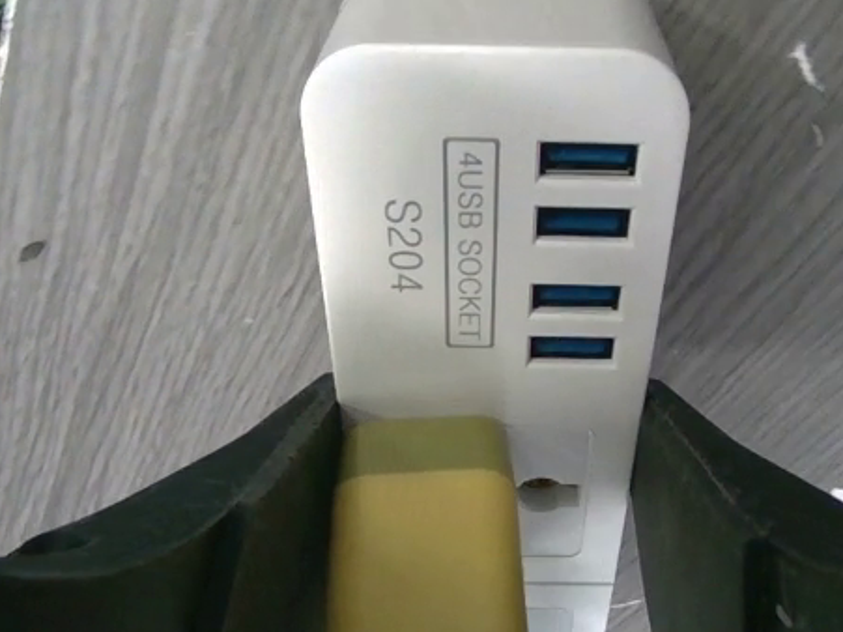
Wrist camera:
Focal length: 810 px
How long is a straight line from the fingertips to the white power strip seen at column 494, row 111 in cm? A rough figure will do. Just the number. 6
